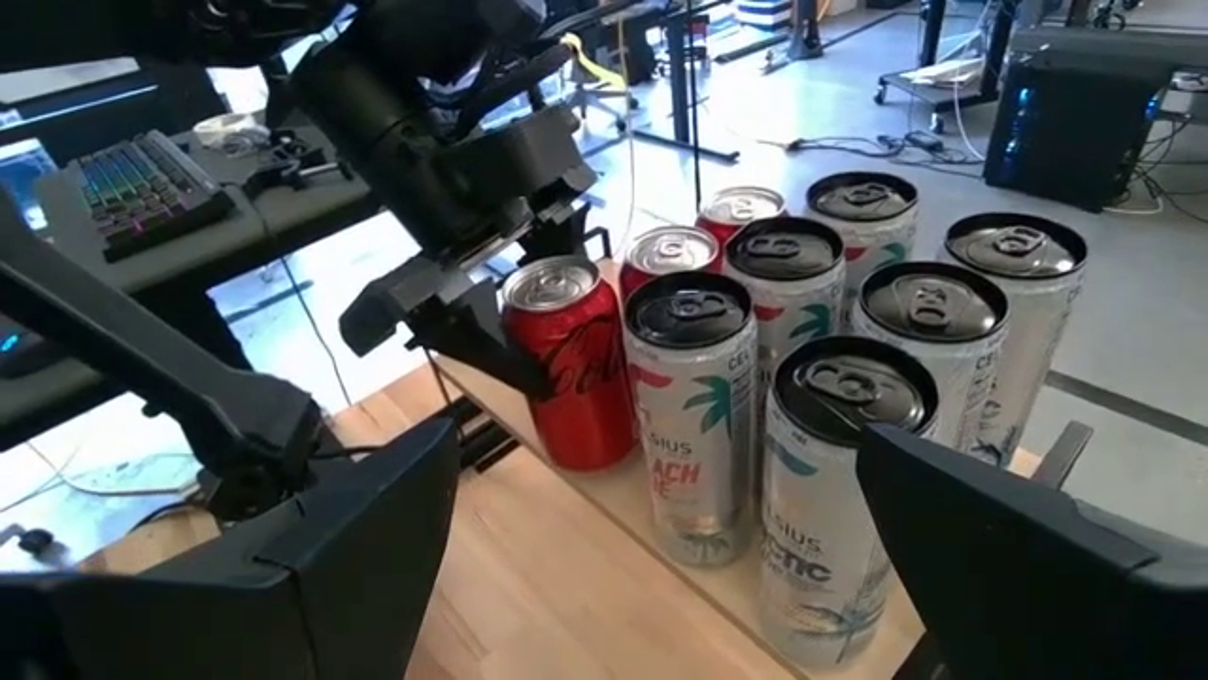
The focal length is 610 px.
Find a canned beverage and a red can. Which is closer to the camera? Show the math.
Canned beverage: at (689, 323), depth: about 25.4 cm
Red can: at (559, 301), depth: about 32.8 cm
Depths: 25.4 < 32.8
Closer to the camera: canned beverage
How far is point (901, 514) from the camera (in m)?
0.094
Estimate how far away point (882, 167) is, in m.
2.869
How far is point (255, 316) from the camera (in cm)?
259.5
